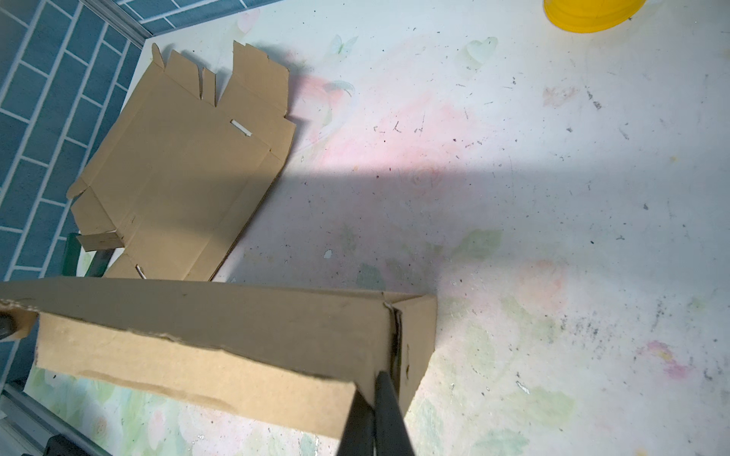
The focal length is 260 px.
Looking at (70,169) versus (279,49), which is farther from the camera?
(70,169)

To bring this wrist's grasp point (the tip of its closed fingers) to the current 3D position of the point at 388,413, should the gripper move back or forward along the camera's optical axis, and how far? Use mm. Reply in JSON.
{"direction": "back", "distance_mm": 22}

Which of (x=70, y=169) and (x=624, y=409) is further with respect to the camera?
(x=70, y=169)

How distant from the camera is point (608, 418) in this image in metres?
0.201

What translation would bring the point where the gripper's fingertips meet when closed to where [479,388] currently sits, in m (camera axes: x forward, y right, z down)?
(0.139, 0.099, 0.077)

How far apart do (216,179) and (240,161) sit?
4.9cm

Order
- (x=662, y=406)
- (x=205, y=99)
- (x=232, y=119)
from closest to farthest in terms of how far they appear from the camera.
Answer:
(x=662, y=406) < (x=232, y=119) < (x=205, y=99)

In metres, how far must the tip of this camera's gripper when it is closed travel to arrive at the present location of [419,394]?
0.185

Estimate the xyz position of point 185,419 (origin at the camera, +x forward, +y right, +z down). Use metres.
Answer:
(0.333, -0.241, 0.219)

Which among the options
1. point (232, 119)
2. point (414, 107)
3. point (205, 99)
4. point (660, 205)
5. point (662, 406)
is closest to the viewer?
point (662, 406)

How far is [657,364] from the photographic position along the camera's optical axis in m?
0.199

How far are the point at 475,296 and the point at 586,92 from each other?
221 millimetres

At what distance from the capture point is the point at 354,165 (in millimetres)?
328

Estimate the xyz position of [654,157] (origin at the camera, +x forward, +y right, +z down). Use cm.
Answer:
(22.8, 25.0, -6.8)

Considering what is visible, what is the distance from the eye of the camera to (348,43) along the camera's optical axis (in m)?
0.376

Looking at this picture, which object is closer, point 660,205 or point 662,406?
point 662,406

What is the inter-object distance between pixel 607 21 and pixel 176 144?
61.9 cm

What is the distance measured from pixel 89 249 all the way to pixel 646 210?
72.0 centimetres

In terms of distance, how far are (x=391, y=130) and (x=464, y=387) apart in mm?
274

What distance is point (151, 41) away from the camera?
57.2 centimetres

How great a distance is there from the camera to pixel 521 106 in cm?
27.5

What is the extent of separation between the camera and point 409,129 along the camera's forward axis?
1.027 feet

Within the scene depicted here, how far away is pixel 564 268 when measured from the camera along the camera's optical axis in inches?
9.13

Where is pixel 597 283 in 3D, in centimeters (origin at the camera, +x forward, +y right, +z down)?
(22.2, 19.5, 3.6)

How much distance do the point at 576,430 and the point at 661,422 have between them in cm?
5.6

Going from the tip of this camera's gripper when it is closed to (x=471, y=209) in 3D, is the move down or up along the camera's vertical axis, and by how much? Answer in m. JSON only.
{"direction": "up", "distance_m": 0.079}

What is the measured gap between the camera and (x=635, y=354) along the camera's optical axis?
0.204 meters
